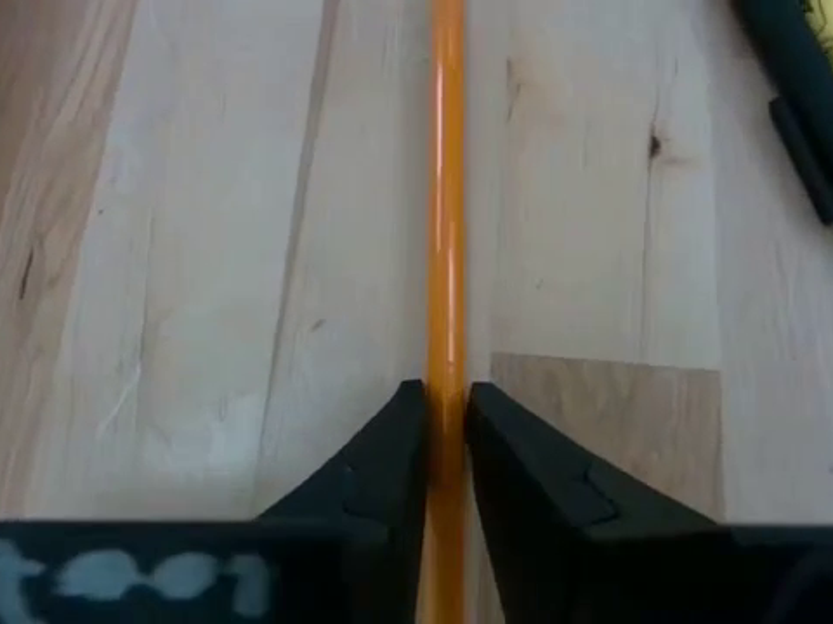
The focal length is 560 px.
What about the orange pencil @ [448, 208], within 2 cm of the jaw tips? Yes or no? No.
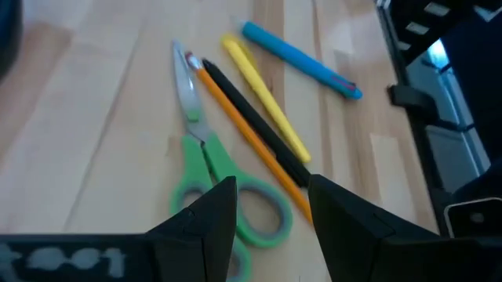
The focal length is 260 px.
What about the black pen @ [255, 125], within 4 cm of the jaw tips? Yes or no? No.
